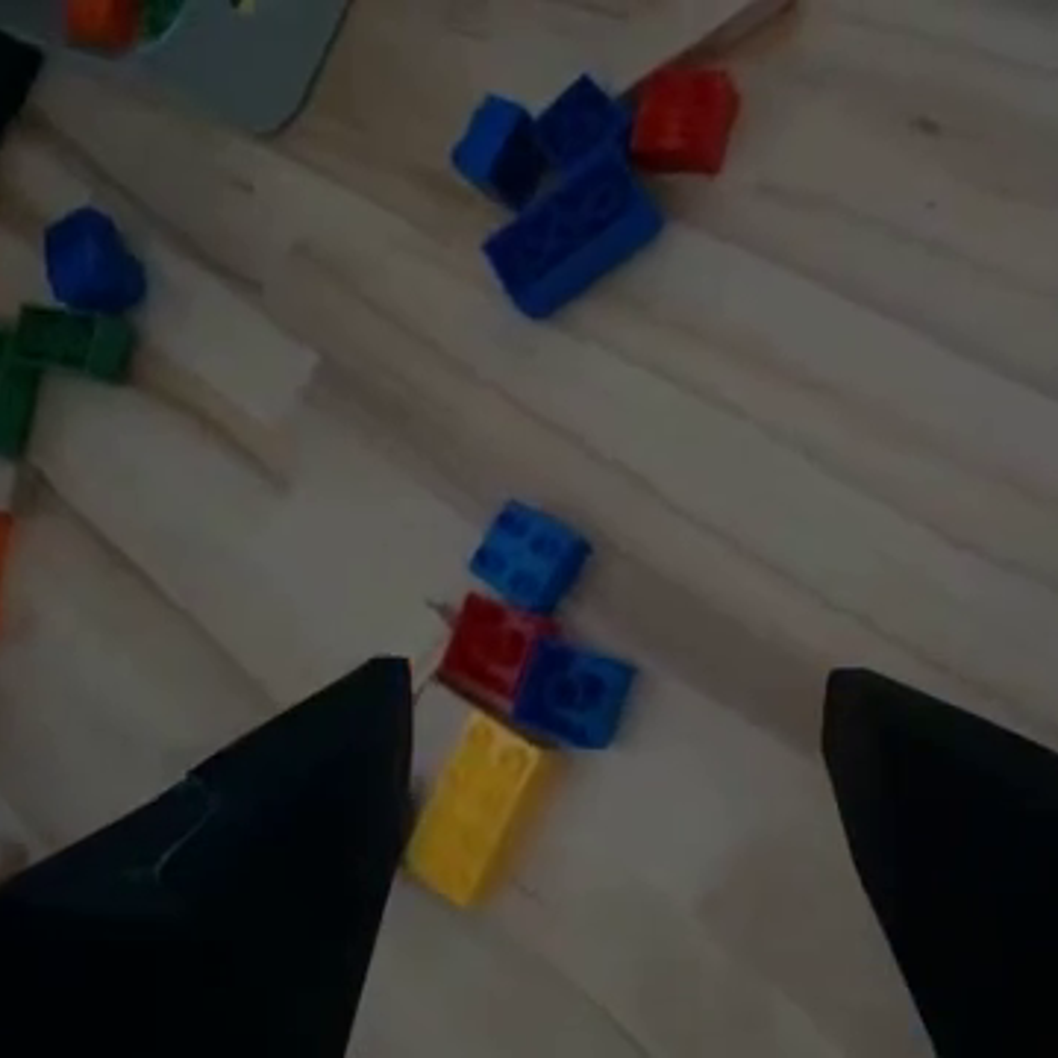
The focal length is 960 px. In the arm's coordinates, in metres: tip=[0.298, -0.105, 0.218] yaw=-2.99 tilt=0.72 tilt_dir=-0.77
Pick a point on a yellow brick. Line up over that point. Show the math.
Yellow brick: at (489, 789)
Going straight down, the gripper lands at: (900, 710)
Gap right in the picture ~ -0.138 m
Gap up in the picture ~ -0.028 m
Picture right, in the arm's axes = (cos(yaw), sin(yaw)) = (cos(-2.99), sin(-2.99)) = (-0.989, -0.151)
Picture up, in the arm's axes = (-sin(yaw), cos(yaw)) = (0.151, -0.989)
Move = gap right * picture right + gap up * picture up = -0.138 * (-0.989, -0.151) + (-0.028) * (0.151, -0.989) = (0.132, 0.049) m
Goal = tip + move = (0.298, -0.105) + (0.132, 0.049) = (0.430, -0.056) m
Length of the move = sqrt(0.132**2 + 0.049**2) = 0.141 m
Already lined up (within 0.02 m)? 0.141 >= 0.02, so no
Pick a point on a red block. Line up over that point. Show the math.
Red block: at (686, 101)
Going straight down, the gripper lands at: (900, 710)
Gap right in the picture ~ -0.057 m
Gap up in the picture ~ 0.223 m
Picture right, in the arm's axes = (cos(yaw), sin(yaw)) = (cos(-2.99), sin(-2.99)) = (-0.989, -0.151)
Picture up, in the arm's axes = (-sin(yaw), cos(yaw)) = (0.151, -0.989)
Move = gap right * picture right + gap up * picture up = -0.057 * (-0.989, -0.151) + 0.223 * (0.151, -0.989) = (0.090, -0.212) m
Goal = tip + move = (0.298, -0.105) + (0.090, -0.212) = (0.388, -0.317) m
Length of the move = sqrt(0.090**2 + (-0.212)**2) = 0.230 m
Already lined up (within 0.02 m)? 0.230 >= 0.02, so no
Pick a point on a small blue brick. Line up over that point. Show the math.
Small blue brick: at (527, 559)
Going straight down, the gripper lands at: (900, 710)
Gap right in the picture ~ -0.122 m
Gap up in the picture ~ 0.055 m
Picture right, in the arm's axes = (cos(yaw), sin(yaw)) = (cos(-2.99), sin(-2.99)) = (-0.989, -0.151)
Picture up, in the arm's axes = (-sin(yaw), cos(yaw)) = (0.151, -0.989)
Move = gap right * picture right + gap up * picture up = -0.122 * (-0.989, -0.151) + 0.055 * (0.151, -0.989) = (0.129, -0.036) m
Goal = tip + move = (0.298, -0.105) + (0.129, -0.036) = (0.427, -0.141) m
Length of the move = sqrt(0.129**2 + (-0.036)**2) = 0.134 m
Already lined up (within 0.02 m)? 0.134 >= 0.02, so no
